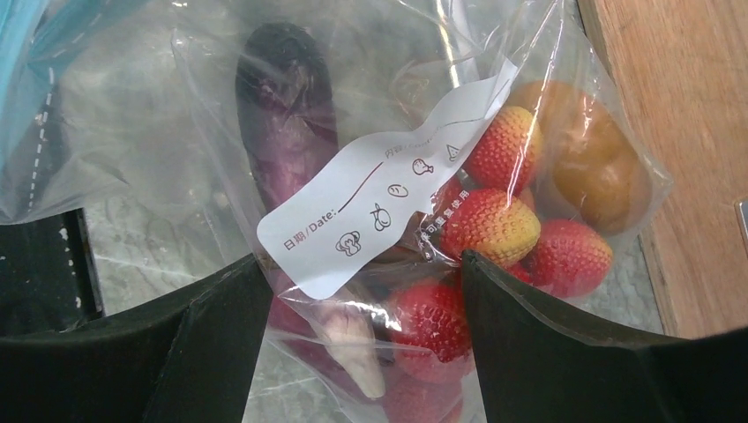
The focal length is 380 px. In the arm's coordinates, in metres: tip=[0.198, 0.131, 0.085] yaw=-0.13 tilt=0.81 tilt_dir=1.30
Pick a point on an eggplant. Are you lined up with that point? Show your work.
Eggplant: pixel (284, 85)
Where the gripper would land if it went straight down: (366, 257)
Error right in the image: about -0.037 m
Error up in the image: about 0.085 m
Image right, in the arm's axes = (cos(yaw), sin(yaw)) = (cos(-0.13), sin(-0.13)) = (0.992, -0.130)
Image up, in the arm's axes = (-sin(yaw), cos(yaw)) = (0.130, 0.992)
Move = error right * image right + error up * image up = -0.037 * (0.992, -0.130) + 0.085 * (0.130, 0.992) = (-0.026, 0.089) m
Target = tip + move = (0.198, 0.131) + (-0.026, 0.089) = (0.172, 0.220) m
Length of the move = sqrt((-0.026)^2 + 0.089^2) = 0.093 m
Lined up (within 0.02 m)? 0.093 >= 0.02, so no
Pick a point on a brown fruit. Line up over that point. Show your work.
Brown fruit: pixel (595, 184)
Where the gripper would land if it went straight down: (366, 257)
Error right in the image: about 0.101 m
Error up in the image: about 0.028 m
Image right, in the arm's axes = (cos(yaw), sin(yaw)) = (cos(-0.13), sin(-0.13)) = (0.992, -0.130)
Image up, in the arm's axes = (-sin(yaw), cos(yaw)) = (0.130, 0.992)
Move = error right * image right + error up * image up = 0.101 * (0.992, -0.130) + 0.028 * (0.130, 0.992) = (0.104, 0.015) m
Target = tip + move = (0.198, 0.131) + (0.104, 0.015) = (0.302, 0.146) m
Length of the move = sqrt(0.104^2 + 0.015^2) = 0.105 m
Already lined up (within 0.02 m)? 0.105 >= 0.02, so no
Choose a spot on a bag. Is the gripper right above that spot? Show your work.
Bag: pixel (515, 181)
Where the gripper would land if it went straight down: (366, 257)
Error right in the image: about 0.061 m
Error up in the image: about 0.030 m
Image right, in the arm's axes = (cos(yaw), sin(yaw)) = (cos(-0.13), sin(-0.13)) = (0.992, -0.130)
Image up, in the arm's axes = (-sin(yaw), cos(yaw)) = (0.130, 0.992)
Move = error right * image right + error up * image up = 0.061 * (0.992, -0.130) + 0.030 * (0.130, 0.992) = (0.064, 0.022) m
Target = tip + move = (0.198, 0.131) + (0.064, 0.022) = (0.262, 0.153) m
Length of the move = sqrt(0.064^2 + 0.022^2) = 0.068 m
Lined up (within 0.02 m)? 0.068 >= 0.02, so no
